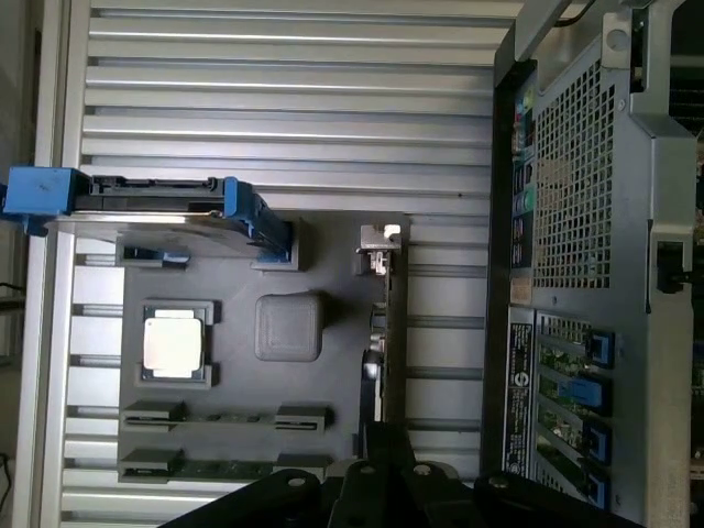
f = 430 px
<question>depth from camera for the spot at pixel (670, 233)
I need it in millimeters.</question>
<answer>Roughly 175 millimeters.</answer>
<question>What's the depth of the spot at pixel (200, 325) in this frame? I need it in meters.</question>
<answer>I'd estimate 0.308 meters.</answer>
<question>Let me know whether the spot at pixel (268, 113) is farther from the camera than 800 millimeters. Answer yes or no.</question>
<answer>No</answer>
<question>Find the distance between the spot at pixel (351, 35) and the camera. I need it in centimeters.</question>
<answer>33.5 centimeters, roughly.</answer>
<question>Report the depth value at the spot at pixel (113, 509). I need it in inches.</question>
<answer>Approximately 12.9 inches.</answer>
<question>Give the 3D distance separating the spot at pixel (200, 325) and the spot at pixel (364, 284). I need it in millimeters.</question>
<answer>Estimated: 122 millimeters.</answer>
